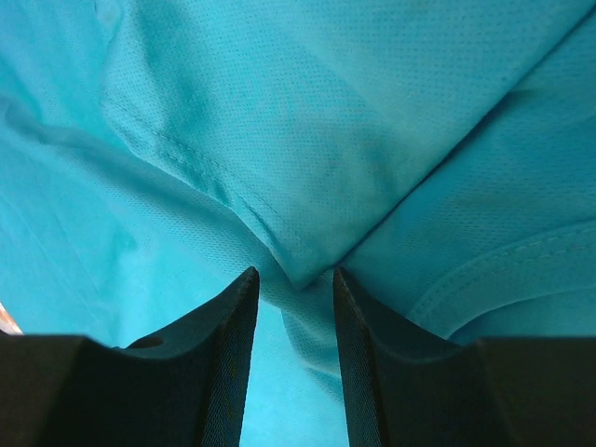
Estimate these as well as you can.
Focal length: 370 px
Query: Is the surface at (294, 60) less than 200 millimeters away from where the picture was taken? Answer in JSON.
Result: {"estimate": true}
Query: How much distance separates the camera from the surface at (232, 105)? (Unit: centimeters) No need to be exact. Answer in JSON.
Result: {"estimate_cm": 14}
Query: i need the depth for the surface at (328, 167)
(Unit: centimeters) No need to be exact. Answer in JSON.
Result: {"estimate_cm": 13}
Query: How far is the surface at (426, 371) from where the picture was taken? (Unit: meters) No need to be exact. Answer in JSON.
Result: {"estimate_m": 0.04}
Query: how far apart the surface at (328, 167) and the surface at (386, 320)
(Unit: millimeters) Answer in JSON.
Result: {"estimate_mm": 61}
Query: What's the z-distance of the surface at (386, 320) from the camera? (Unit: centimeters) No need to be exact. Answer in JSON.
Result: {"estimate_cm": 9}
